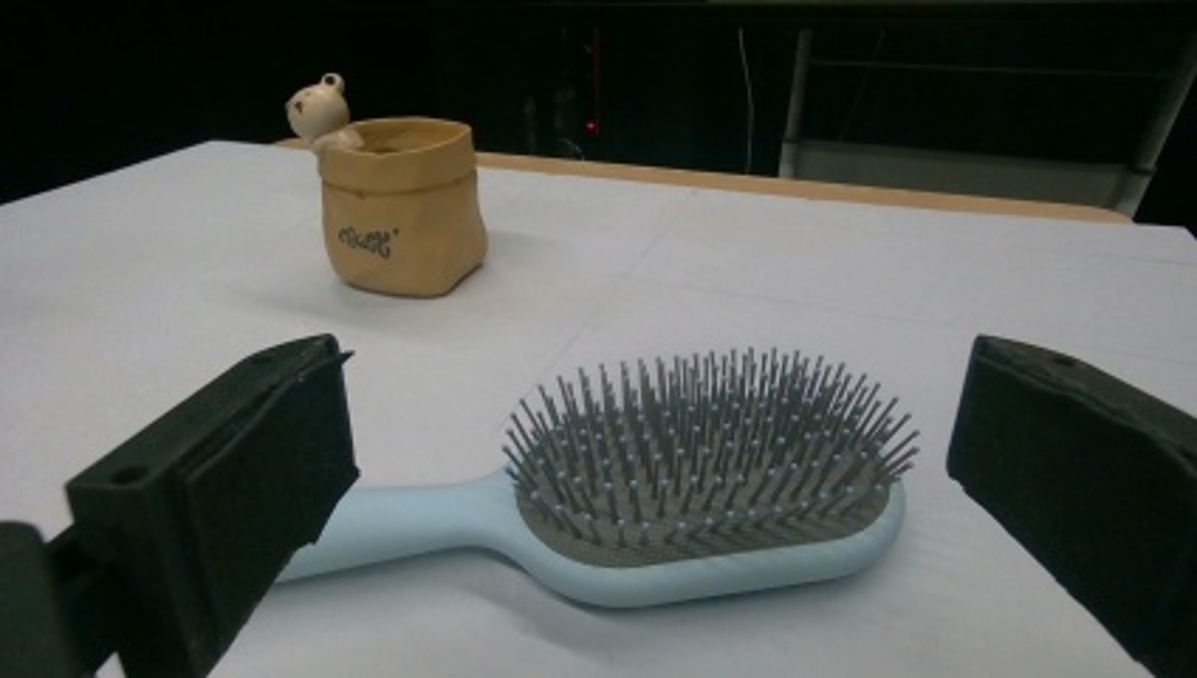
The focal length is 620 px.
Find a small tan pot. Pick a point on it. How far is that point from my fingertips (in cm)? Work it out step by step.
Where the fingertips would meet: at (646, 374), depth ≈ 11.2 cm
Small tan pot: at (405, 230), depth ≈ 30.1 cm
Ahead = object depth - fingertip depth = 30.1 - 11.2 = 18.9 cm
Right of the fingertips ≈ -10.3 cm
Down from the fingertips ≈ -6.0 cm
Straight-line distance = √(ahead² + right² + down²) = √(18.9² + (-10.3)² + (-6.0)²) = 22.3 cm
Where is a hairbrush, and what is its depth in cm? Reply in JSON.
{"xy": [608, 518], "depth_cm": 16.6}
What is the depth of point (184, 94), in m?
1.26
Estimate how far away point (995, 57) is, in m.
1.42
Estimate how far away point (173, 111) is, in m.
1.24
